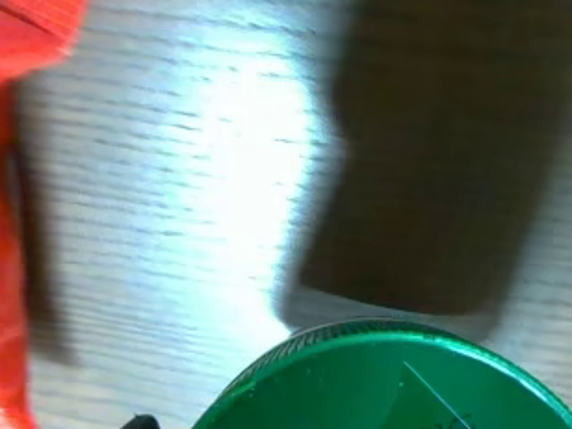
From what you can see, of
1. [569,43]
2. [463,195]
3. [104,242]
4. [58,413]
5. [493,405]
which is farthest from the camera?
[58,413]

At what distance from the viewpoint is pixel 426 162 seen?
0.443 feet

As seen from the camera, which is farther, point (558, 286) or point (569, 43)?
point (558, 286)

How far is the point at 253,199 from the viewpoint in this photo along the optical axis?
150 millimetres

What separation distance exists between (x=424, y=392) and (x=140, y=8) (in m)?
0.10

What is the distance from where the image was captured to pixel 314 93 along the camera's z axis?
132 mm

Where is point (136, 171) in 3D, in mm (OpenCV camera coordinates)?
(-35, -10, 153)

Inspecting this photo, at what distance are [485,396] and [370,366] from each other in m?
0.02

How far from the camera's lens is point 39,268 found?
0.18 meters

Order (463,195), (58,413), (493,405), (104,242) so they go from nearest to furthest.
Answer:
(493,405) < (463,195) < (104,242) < (58,413)

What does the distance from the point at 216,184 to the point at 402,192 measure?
45 mm

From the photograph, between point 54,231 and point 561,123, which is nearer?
point 561,123

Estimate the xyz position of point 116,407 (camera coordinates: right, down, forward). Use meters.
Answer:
(-0.055, 0.064, 0.206)

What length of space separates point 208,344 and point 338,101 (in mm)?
87

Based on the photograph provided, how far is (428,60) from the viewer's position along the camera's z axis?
0.12 m

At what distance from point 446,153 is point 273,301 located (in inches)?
2.53

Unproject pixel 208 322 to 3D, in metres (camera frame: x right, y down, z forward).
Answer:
(-0.021, 0.031, 0.176)

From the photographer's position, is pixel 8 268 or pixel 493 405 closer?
pixel 493 405

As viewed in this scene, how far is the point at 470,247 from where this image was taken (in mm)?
145

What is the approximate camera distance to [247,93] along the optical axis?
13.6 centimetres

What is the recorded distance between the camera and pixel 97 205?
0.528 feet

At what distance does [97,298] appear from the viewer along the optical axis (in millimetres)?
179
